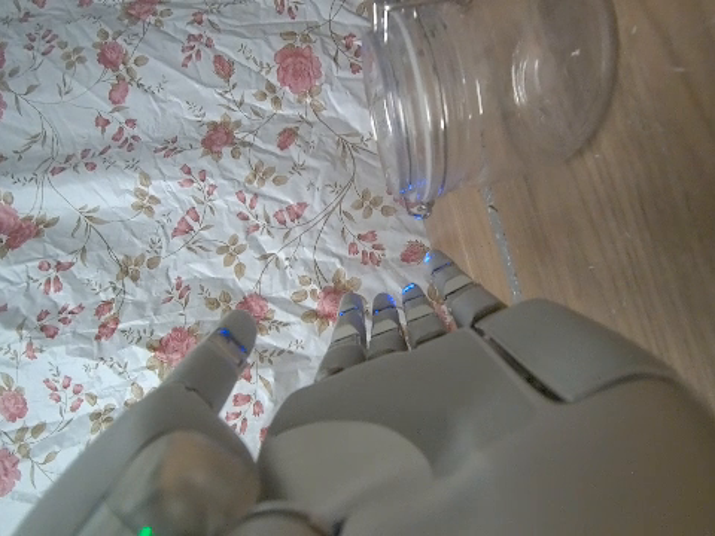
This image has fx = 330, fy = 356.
> I'm trying to tell which is farther from the camera, point (563, 265) or point (714, 285). Answer in JSON.
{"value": "point (563, 265)"}
> Does point (699, 164) sit beyond the 200 mm mark from the camera? Answer in JSON.
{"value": false}
> What is the depth value of point (115, 241) in mm? Answer in JSON.
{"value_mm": 551}
> In the actual world, point (563, 265) is how far from point (714, 285) in mm? Answer in JSON.
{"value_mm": 81}
